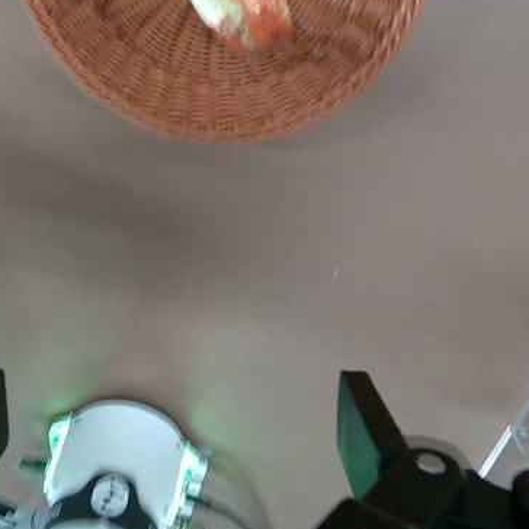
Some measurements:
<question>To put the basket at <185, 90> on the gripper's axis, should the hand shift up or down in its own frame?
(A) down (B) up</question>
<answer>B</answer>
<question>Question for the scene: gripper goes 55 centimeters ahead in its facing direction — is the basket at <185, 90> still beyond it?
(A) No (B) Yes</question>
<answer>A</answer>
